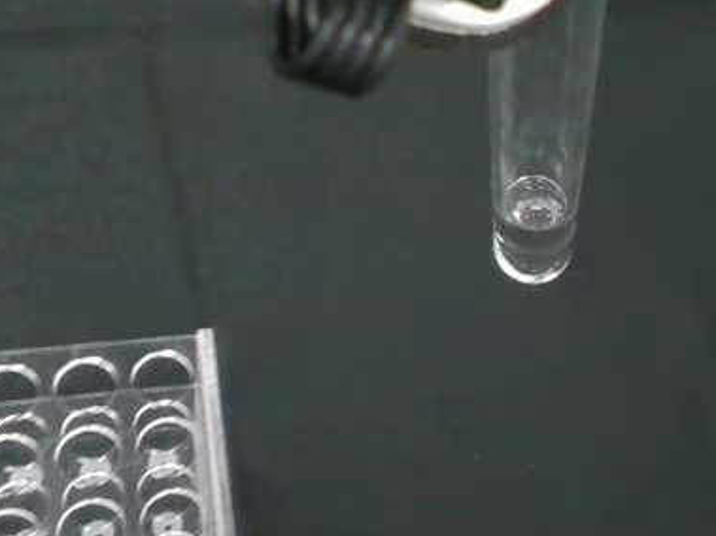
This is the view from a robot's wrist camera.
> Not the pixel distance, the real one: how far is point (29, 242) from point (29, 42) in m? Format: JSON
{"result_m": 0.116}
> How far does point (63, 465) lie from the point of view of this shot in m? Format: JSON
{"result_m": 0.437}
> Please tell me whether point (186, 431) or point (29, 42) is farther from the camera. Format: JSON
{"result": "point (29, 42)"}
